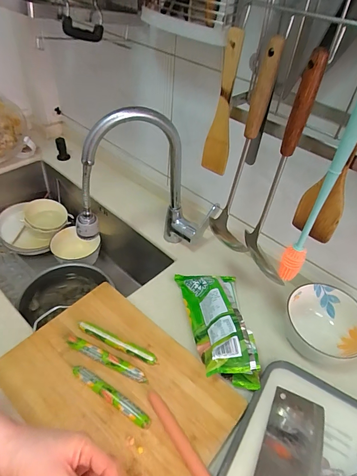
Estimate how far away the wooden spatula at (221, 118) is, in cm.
47.5
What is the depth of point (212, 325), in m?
0.562
